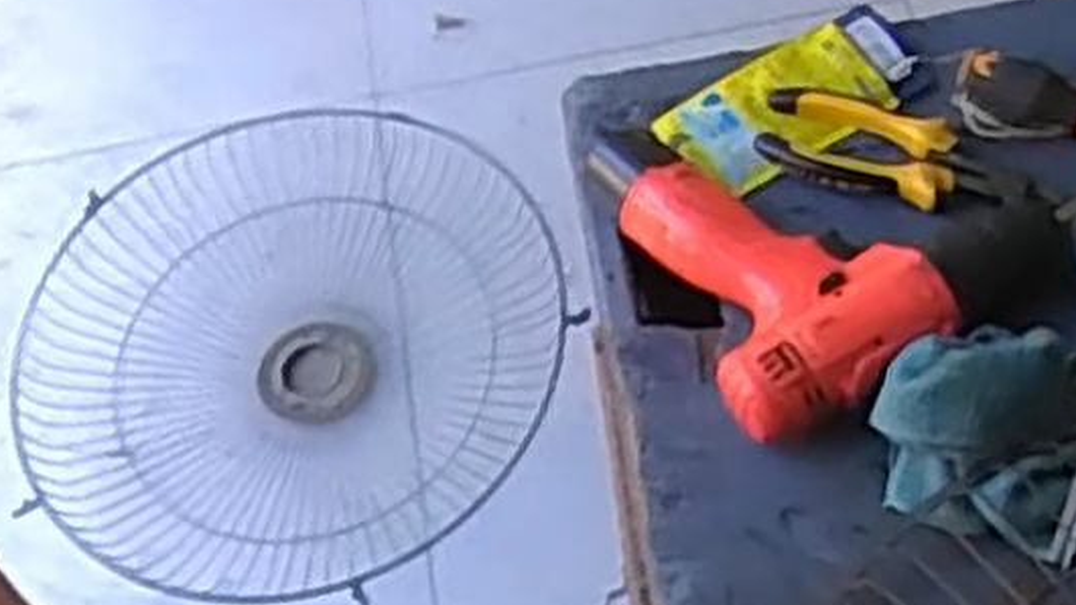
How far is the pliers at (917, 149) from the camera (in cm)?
82.1
